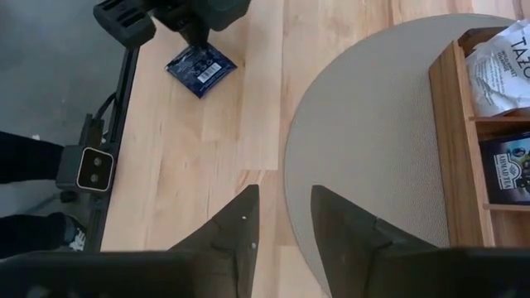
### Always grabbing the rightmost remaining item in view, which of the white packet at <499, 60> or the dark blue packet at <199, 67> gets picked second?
The dark blue packet.

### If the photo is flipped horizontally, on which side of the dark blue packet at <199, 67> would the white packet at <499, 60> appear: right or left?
Left.

